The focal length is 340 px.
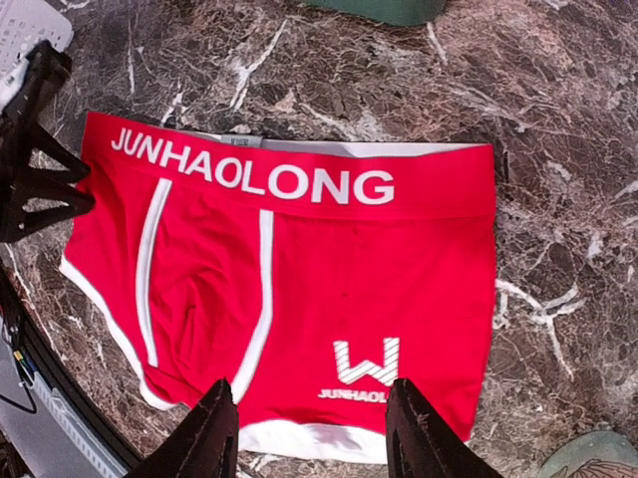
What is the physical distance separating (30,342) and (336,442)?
1.430 feet

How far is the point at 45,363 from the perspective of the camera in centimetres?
33.9

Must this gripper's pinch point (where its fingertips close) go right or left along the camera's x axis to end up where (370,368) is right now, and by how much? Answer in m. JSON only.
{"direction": "right", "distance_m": 0.034}

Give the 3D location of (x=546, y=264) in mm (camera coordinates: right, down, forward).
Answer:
(127, 14, 153)

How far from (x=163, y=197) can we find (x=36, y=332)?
0.319m

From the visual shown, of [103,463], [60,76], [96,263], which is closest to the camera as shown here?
[60,76]

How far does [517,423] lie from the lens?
0.525ft

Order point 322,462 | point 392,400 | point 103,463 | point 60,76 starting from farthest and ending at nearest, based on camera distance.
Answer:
point 103,463 → point 322,462 → point 60,76 → point 392,400

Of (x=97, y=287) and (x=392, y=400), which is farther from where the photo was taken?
(x=97, y=287)

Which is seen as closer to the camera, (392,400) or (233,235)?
(392,400)

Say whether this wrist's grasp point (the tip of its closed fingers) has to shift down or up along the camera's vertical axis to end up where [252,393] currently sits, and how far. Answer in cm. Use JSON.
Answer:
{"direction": "down", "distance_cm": 5.0}

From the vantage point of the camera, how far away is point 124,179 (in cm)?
24.3

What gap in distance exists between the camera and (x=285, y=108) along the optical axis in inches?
7.80

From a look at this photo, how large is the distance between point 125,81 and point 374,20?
0.703 ft

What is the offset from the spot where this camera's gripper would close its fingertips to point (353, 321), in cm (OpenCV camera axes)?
(2.4, -0.6, 9.2)

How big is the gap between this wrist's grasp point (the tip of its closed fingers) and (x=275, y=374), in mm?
114

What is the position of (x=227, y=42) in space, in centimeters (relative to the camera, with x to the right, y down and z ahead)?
(-5.8, -13.9, 20.9)

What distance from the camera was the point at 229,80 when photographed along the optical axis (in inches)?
8.29

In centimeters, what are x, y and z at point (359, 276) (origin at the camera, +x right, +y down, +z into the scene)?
(2.7, 2.0, 18.3)

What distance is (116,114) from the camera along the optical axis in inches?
9.96

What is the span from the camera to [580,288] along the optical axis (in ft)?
0.478

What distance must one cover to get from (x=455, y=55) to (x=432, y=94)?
2.8cm

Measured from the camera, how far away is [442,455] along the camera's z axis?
5.8cm

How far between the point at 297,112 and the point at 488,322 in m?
0.162

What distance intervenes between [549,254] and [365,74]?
0.473ft

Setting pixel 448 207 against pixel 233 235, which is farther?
pixel 233 235

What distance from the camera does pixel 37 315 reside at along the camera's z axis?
33.3 centimetres
